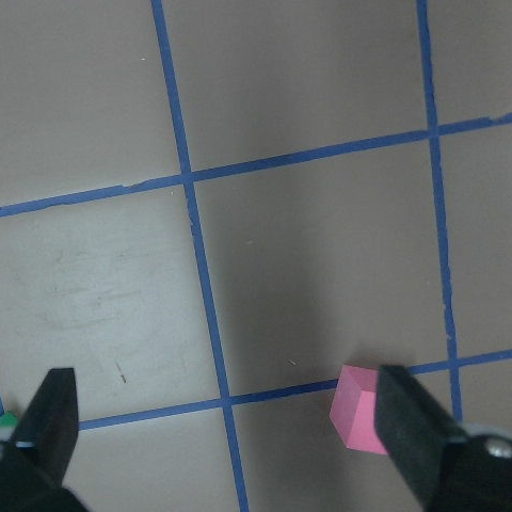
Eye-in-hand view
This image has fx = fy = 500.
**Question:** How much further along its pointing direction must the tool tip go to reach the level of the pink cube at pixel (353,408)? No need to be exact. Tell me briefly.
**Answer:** Around 28 centimeters forward.

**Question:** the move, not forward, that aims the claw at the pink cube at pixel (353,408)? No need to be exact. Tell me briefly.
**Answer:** The move is 13 centimeters to the right and 16 centimeters down.

